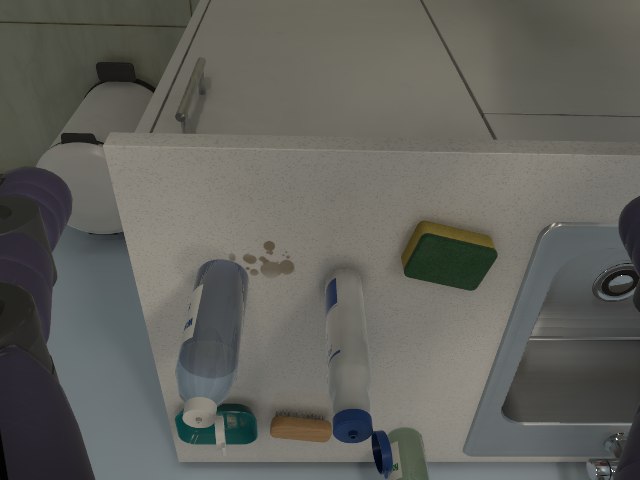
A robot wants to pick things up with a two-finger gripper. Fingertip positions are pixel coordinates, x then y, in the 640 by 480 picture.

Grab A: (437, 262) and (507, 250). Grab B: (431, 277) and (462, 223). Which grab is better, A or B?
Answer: B

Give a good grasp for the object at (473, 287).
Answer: [[399, 265], [445, 220]]

